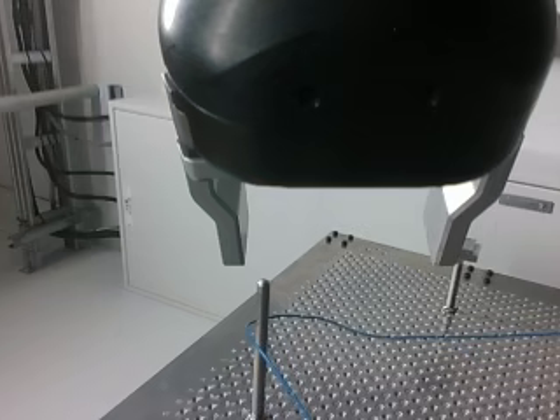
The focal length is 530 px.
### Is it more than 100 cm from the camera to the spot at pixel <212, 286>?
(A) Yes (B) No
A

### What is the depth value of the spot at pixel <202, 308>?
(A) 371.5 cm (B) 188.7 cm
B

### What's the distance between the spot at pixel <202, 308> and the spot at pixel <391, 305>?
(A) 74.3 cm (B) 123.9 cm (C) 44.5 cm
B

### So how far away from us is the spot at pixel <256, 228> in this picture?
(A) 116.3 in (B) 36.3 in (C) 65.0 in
C

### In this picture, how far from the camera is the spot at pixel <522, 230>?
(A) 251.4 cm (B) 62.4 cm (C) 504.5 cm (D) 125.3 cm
D

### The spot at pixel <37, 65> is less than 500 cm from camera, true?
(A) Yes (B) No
A

